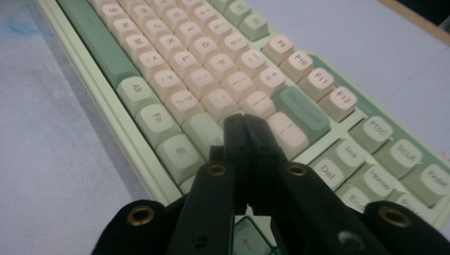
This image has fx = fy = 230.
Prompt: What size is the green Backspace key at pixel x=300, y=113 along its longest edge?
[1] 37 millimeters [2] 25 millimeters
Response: 1

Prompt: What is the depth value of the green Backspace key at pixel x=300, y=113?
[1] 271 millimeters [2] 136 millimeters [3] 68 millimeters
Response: 2

